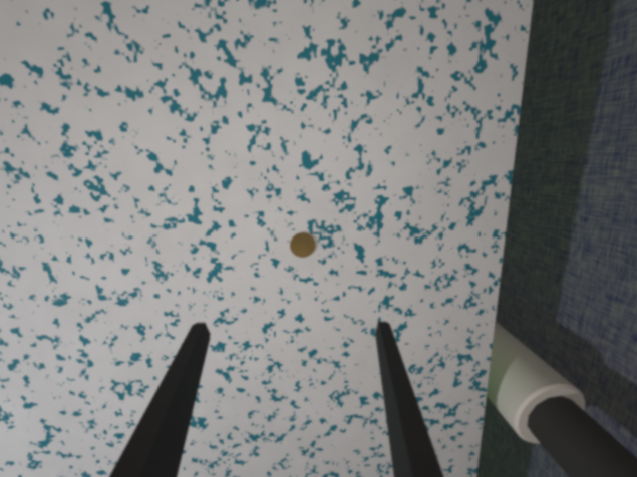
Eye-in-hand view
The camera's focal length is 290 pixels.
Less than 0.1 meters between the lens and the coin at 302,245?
no
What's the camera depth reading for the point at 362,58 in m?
approx. 0.246 meters
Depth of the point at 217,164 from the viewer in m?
approx. 0.259 meters
